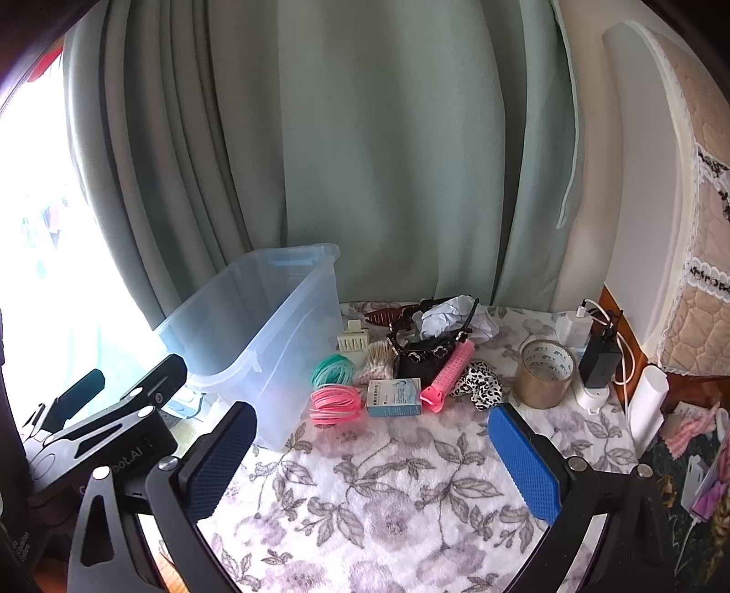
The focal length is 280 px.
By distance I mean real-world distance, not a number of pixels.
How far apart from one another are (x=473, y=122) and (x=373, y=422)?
1.316 ft

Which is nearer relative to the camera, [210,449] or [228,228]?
[210,449]

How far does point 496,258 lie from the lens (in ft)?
1.338

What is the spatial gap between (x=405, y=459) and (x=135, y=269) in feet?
1.417

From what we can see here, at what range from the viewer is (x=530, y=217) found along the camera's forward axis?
35.6cm

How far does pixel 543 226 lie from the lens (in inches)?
14.16

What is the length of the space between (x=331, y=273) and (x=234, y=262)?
0.638ft

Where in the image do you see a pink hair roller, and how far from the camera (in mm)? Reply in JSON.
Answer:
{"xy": [449, 376], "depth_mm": 330}

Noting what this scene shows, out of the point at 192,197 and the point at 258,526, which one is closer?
the point at 258,526

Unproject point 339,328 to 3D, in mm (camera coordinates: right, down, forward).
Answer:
(-43, 23, 449)

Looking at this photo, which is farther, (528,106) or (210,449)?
(528,106)

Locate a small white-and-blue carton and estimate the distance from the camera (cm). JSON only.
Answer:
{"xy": [394, 397], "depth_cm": 33.2}

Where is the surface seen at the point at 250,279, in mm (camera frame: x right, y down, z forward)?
(-207, -61, 472)

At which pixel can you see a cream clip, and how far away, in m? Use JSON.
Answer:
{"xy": [353, 340], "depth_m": 0.428}

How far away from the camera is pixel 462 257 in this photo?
412mm

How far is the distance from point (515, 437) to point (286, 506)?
269 millimetres

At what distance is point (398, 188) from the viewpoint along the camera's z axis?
1.173 ft

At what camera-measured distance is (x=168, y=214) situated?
34.3 cm

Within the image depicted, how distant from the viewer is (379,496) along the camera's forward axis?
0.244m

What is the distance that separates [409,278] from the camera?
0.450 meters
